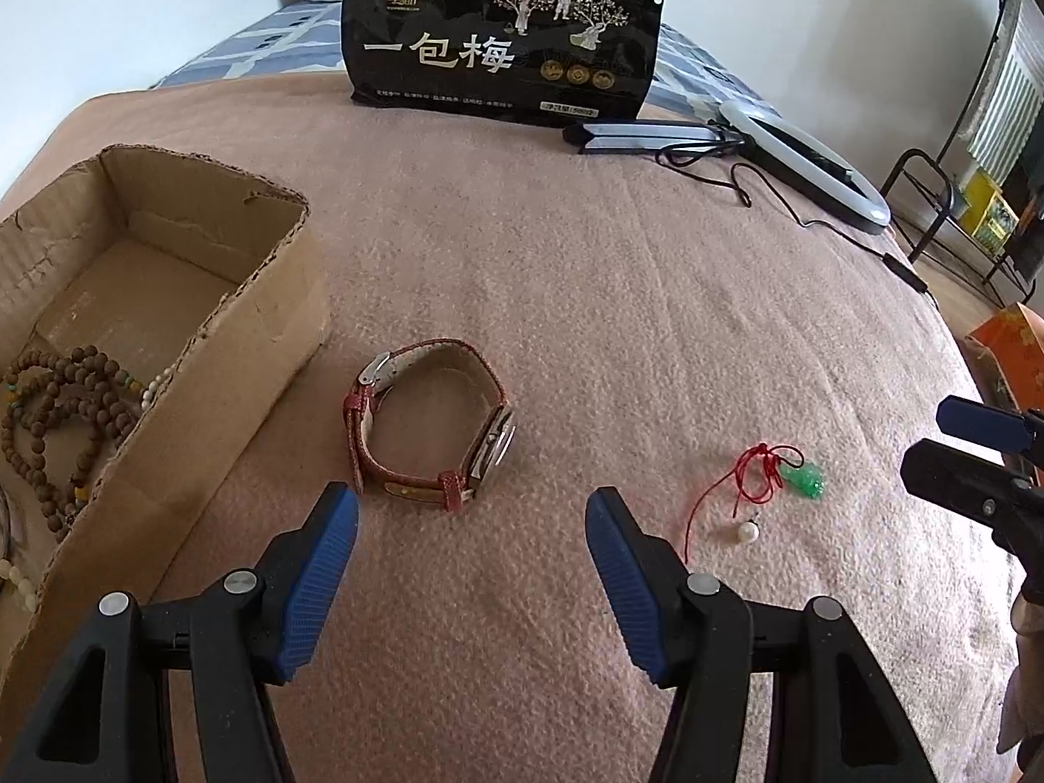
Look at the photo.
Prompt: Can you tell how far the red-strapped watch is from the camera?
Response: 134 millimetres

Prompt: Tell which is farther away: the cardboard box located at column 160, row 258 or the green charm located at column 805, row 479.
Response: The cardboard box

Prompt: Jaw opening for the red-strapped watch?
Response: 56 millimetres

